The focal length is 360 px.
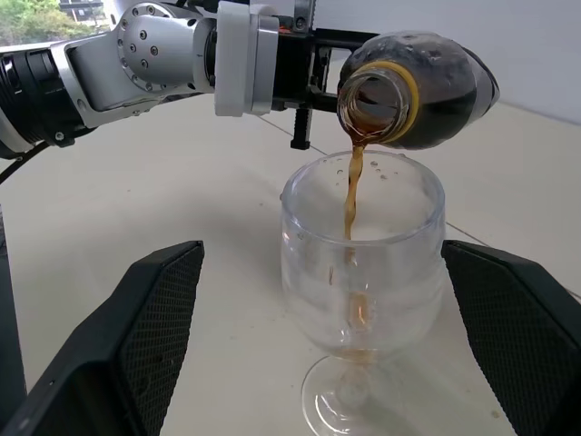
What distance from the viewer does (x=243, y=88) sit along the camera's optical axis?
0.191 meters

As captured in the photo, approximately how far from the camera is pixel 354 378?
0.240 metres

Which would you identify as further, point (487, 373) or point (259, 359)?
point (259, 359)

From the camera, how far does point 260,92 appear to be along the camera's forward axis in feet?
0.633

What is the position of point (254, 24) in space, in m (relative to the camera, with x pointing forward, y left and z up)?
(0.177, 0.015, 0.096)

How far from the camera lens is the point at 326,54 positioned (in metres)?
0.194

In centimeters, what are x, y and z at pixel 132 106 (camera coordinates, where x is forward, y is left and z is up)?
(25.0, 10.7, 7.7)

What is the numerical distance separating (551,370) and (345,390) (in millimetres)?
194

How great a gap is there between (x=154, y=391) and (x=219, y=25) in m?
0.169

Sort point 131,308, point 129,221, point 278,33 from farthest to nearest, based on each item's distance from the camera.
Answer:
point 129,221 → point 278,33 → point 131,308

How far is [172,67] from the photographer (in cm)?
21.5

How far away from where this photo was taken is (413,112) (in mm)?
142

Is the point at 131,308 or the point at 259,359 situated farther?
the point at 259,359

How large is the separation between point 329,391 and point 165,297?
0.196 m

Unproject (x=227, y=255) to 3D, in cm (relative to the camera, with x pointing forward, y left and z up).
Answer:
(33.9, 5.4, -3.7)

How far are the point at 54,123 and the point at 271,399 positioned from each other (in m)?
0.237

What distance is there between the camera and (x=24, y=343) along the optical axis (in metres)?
0.274

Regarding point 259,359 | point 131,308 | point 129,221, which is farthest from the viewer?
point 129,221

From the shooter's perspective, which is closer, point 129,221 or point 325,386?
point 325,386

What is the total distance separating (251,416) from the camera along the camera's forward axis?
0.224m

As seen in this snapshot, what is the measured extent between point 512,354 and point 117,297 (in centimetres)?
7.9

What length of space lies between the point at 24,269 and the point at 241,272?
21.0cm

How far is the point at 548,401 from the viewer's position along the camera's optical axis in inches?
2.47
